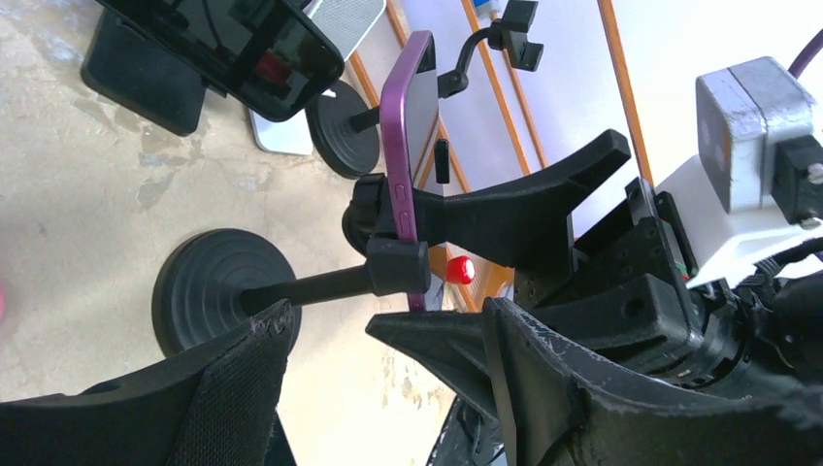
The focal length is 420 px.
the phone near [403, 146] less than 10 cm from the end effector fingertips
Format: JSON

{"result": true}

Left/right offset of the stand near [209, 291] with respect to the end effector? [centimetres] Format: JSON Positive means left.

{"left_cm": 13}

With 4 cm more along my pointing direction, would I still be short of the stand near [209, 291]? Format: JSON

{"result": true}

